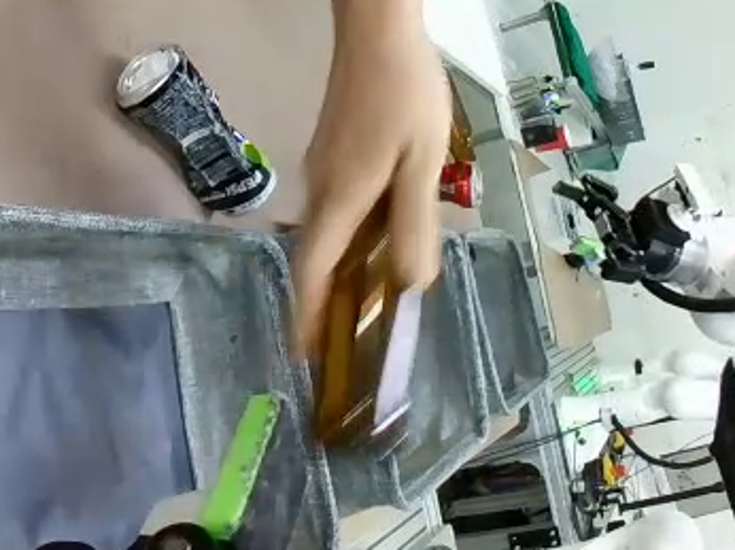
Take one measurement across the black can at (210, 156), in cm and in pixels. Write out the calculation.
Real size ≈ 13.8 cm
Endpoints: (135, 59), (251, 210)
Size in the image = √((251 − 135)² + (210 − 59)²) = 190 px
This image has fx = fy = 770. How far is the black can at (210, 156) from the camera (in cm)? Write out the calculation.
Depth = focal length × real size ÷ size in the image = 770 × 13.8 ÷ 190 = 55.9 cm
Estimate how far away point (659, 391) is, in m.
1.990
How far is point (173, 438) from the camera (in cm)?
46.5
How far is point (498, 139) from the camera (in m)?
2.177
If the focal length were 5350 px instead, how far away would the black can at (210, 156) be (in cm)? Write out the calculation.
Depth = focal length × real size ÷ size in the image = 5350 × 13.8 ÷ 190 = 388.6 cm
